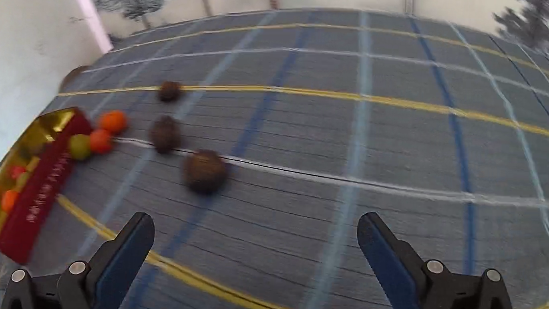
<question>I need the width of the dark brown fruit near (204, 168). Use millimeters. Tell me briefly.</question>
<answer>The span of the dark brown fruit near (204, 168) from edge to edge is 37 mm.</answer>
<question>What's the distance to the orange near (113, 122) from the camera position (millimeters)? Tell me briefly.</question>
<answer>The estimated depth of the orange near (113, 122) from the camera is 278 mm.</answer>
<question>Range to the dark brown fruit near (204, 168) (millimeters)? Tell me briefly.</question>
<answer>The dark brown fruit near (204, 168) has a depth from the camera of 192 mm.</answer>
